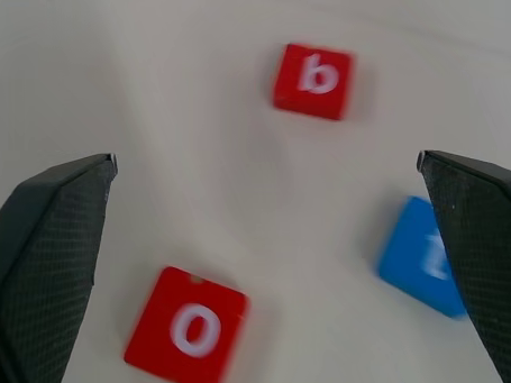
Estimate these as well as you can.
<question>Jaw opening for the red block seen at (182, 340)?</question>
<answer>3.0 cm</answer>
